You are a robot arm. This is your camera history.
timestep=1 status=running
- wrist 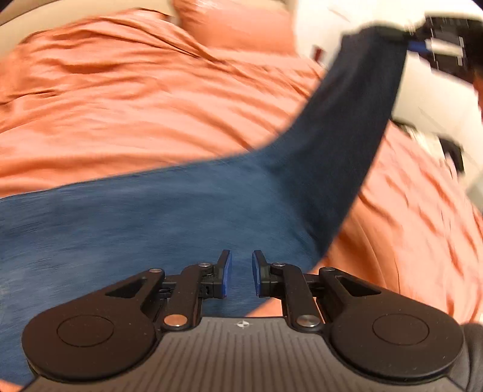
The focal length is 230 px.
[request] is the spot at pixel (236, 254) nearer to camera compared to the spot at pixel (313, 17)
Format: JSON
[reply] {"answer": true}
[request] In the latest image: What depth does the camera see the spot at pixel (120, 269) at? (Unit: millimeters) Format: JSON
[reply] {"answer_mm": 212}
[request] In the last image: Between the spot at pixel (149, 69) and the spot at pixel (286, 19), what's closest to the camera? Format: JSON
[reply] {"answer": "spot at pixel (149, 69)"}
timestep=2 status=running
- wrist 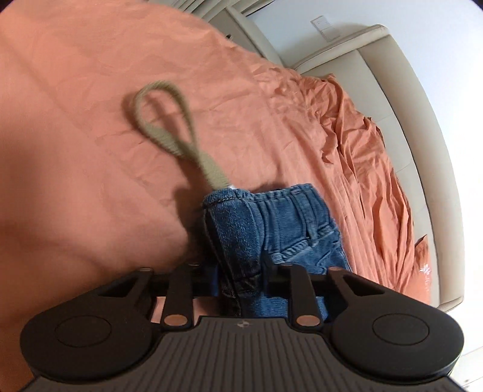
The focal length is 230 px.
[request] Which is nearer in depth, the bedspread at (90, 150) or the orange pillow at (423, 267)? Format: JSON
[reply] {"answer": "bedspread"}
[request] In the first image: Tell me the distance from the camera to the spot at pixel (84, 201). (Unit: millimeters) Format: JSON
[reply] {"answer_mm": 251}
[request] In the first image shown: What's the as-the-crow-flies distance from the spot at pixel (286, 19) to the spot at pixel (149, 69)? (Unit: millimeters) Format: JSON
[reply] {"answer_mm": 920}
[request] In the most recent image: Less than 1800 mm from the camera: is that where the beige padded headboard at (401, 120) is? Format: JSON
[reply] {"answer": true}
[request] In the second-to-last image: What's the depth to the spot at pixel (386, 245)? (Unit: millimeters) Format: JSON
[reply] {"answer_mm": 287}
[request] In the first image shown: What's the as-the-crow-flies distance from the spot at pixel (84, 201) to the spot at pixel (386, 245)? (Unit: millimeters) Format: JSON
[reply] {"answer_mm": 440}
